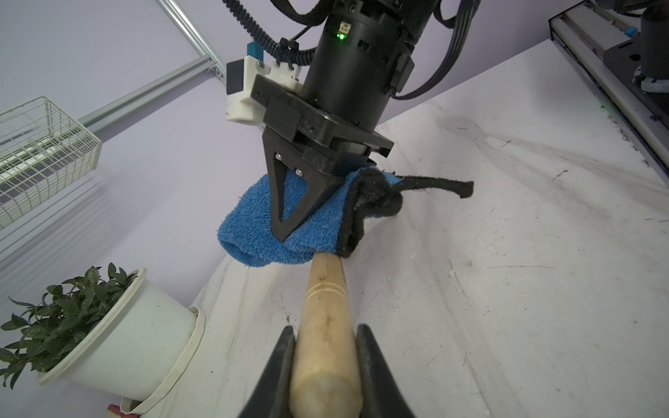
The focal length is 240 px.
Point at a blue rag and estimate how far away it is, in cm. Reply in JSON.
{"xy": [253, 235], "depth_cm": 20.1}
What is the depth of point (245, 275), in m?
0.479
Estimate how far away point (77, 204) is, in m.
0.463
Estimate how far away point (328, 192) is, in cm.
15.2
